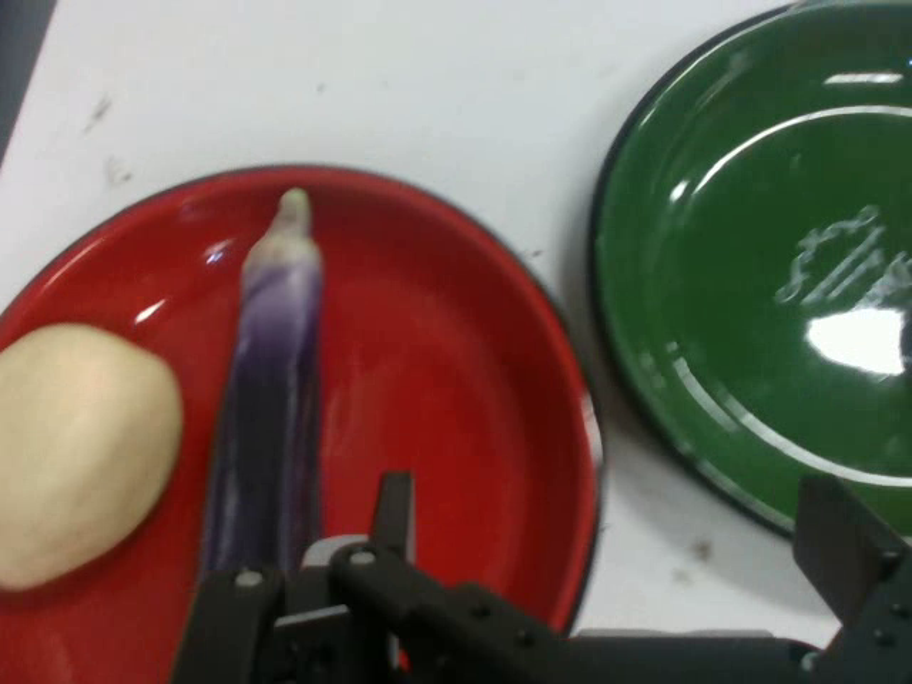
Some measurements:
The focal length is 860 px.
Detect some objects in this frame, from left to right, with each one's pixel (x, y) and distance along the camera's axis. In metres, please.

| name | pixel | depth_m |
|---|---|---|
| beige potato | [91, 418] | 0.283 |
| purple eggplant | [264, 500] | 0.291 |
| red plate | [443, 359] | 0.332 |
| green plate | [751, 267] | 0.332 |

